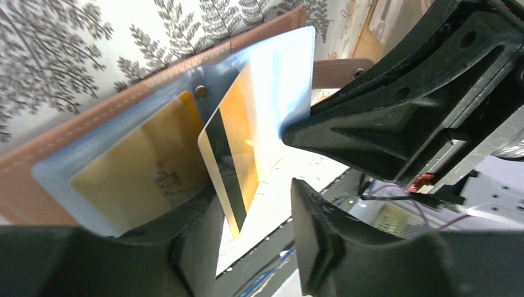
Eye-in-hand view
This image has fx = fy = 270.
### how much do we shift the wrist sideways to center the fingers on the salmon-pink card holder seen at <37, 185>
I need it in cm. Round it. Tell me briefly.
Roughly 7 centimetres to the left.

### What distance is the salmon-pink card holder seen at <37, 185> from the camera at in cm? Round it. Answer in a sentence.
The depth is 8 centimetres.

